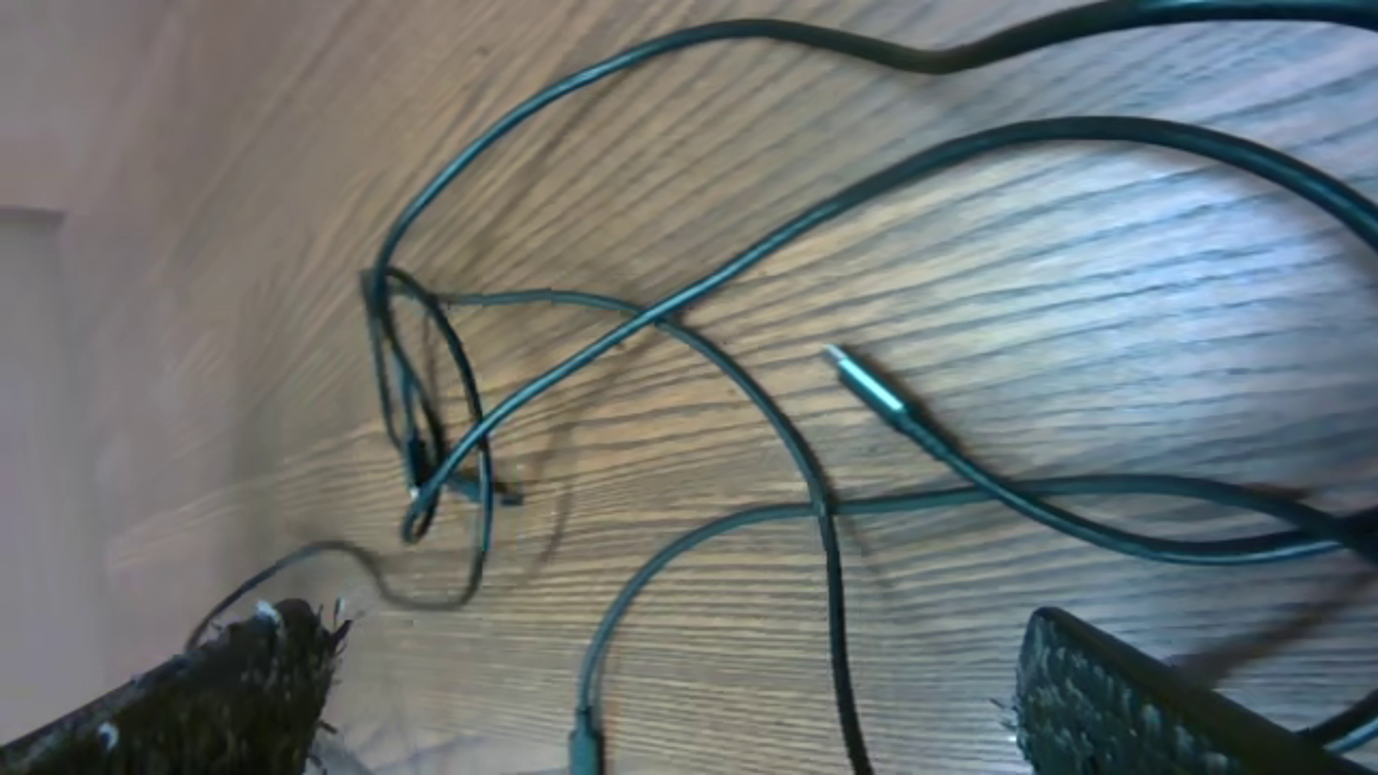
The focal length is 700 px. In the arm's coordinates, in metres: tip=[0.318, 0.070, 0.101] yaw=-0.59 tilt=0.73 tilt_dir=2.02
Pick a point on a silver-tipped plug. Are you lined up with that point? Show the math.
Silver-tipped plug: pixel (873, 388)
Where the gripper would land if lowered vertically: (946, 489)
Error right in the picture: about -0.019 m
Error up in the picture: about 0.025 m
Picture right, in the arm's axes = (cos(yaw), sin(yaw)) = (cos(-0.59), sin(-0.59)) = (0.831, -0.556)
Picture up, in the arm's axes = (-sin(yaw), cos(yaw)) = (0.556, 0.831)
Move = error right * picture right + error up * picture up = -0.019 * (0.831, -0.556) + 0.025 * (0.556, 0.831) = (-0.002, 0.031) m
Target = tip + move = (0.318, 0.070) + (-0.002, 0.031) = (0.316, 0.101) m
Distance to move = sqrt((-0.002)^2 + 0.031^2) = 0.031 m
Lined up (within 0.02 m)? 0.031 >= 0.02, so no
